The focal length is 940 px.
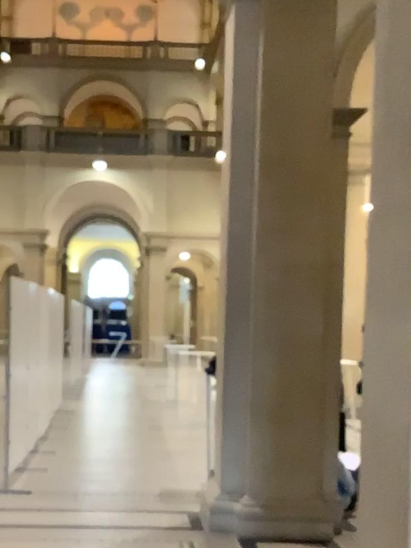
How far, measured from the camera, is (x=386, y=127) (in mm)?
2836

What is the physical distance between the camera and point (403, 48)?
2.65 metres

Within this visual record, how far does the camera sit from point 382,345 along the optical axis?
2.75 metres

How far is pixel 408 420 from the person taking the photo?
2.43 m

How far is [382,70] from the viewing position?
2.94 m

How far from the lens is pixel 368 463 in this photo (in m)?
2.88

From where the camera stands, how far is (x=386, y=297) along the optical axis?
8.84 feet
